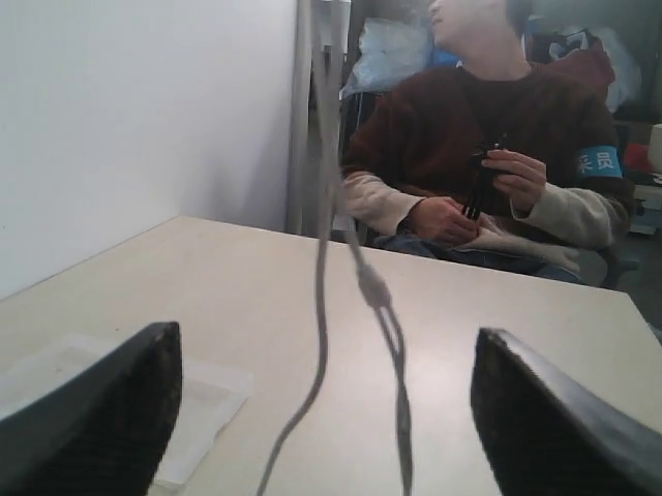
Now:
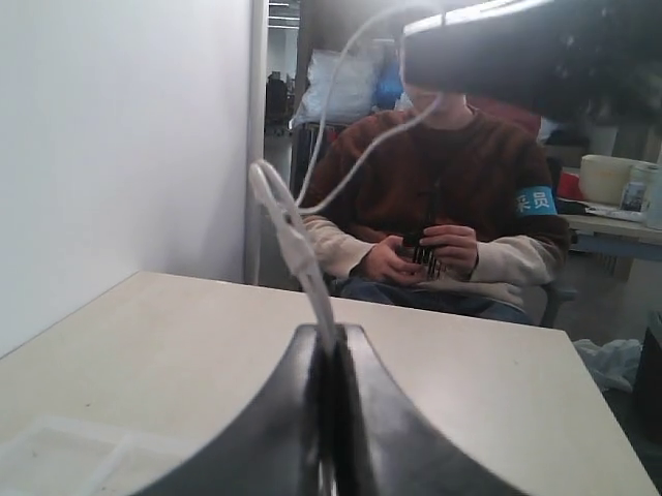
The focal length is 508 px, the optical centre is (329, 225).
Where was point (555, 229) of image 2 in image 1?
[621, 191]
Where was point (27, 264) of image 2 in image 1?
[63, 191]
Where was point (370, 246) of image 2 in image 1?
[418, 199]
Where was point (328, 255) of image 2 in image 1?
[374, 209]
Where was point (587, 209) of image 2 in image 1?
[655, 179]
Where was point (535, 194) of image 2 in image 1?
[598, 154]
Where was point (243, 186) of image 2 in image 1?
[287, 141]
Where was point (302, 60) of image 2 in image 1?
[354, 28]
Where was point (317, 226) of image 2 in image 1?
[363, 181]
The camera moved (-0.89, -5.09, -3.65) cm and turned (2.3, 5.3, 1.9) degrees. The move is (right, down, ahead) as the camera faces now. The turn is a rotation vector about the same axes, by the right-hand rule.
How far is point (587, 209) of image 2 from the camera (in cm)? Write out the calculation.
In image 1: (655, 179)
Lens distortion: small
Without the rotation = (655, 179) rotated by (-2.3, -5.3, -1.9) degrees = (590, 192)
Parallax in y = 192 - 209 = -17 px
Pixels from centre = 192 - 225 = -33 px
Depth = (focal length * move down - pixels from centre * move ahead) / parallax = (508 * (-5.09) - (-33) * (-3.65)) / (-17) = (-2585.72 - 120.45) / (-17) = -2706.17 / (-17) = 159.2 cm
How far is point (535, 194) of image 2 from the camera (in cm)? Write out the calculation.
In image 1: (598, 154)
Lens distortion: small
Without the rotation = (598, 154) rotated by (-2.3, -5.3, -1.9) degrees = (537, 170)
Parallax in y = 170 - 194 = -24 px
Pixels from centre = 170 - 225 = -55 px
Depth = (focal length * move down - pixels from centre * move ahead) / parallax = (508 * (-5.09) - (-55) * (-3.65)) / (-24) = (-2585.72 - 200.75) / (-24) = -2786.47 / (-24) = 116.1 cm
